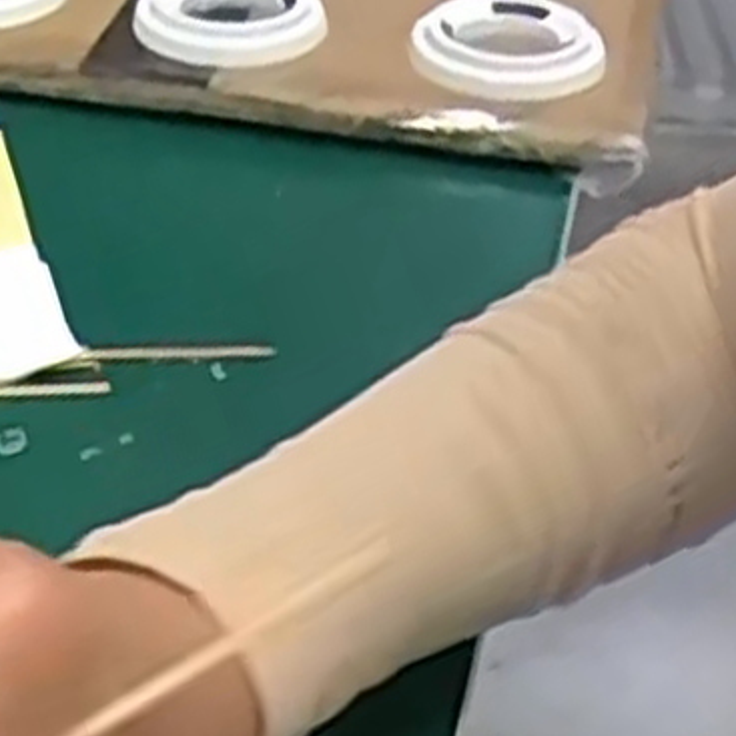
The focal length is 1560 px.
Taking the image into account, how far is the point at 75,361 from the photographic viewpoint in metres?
0.45

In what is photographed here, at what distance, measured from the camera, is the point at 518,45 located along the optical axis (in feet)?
1.98

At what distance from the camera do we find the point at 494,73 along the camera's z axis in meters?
0.58

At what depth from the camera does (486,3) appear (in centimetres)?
62.8

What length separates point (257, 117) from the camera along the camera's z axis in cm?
58.2

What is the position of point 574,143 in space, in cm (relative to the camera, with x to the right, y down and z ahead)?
(7.3, -7.9, 57.0)

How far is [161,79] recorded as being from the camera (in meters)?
0.58

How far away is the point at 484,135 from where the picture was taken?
568 mm

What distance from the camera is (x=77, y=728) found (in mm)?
215

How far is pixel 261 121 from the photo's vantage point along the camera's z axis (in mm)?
581

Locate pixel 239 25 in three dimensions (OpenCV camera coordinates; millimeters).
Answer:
(-50, -130, 608)

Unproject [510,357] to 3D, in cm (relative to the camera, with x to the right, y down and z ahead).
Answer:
(3.2, -0.2, 35.9)
